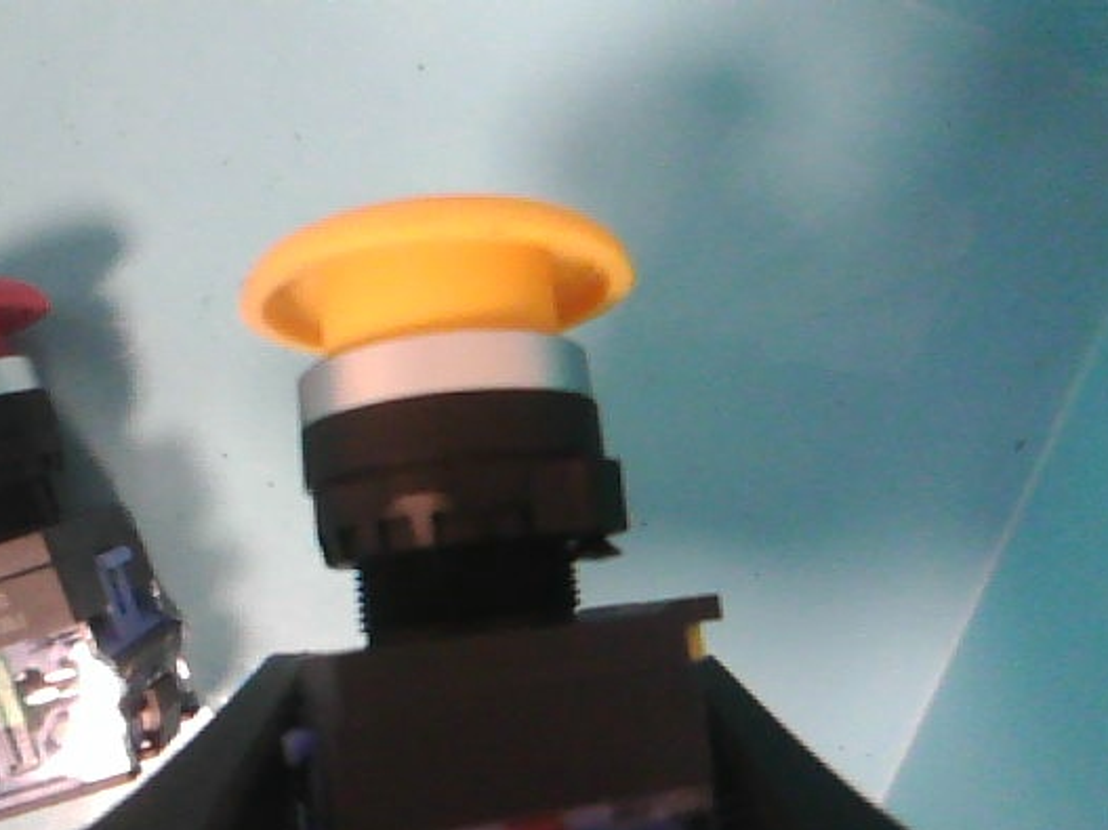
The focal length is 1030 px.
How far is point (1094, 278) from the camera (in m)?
0.173
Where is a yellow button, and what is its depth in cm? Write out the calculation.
Pixel: (434, 263)
Edge pixels: (244, 286), (625, 253)
Size in pixels = √((625 − 244)² + (286 − 253)²) = 382 px
Physical size ≈ 4.0 cm
Depth = focal length × physical size / size in pixels = 1030 × 4.0 / 382 = 10.8 cm
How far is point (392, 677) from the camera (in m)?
0.087
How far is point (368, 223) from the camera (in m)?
0.099
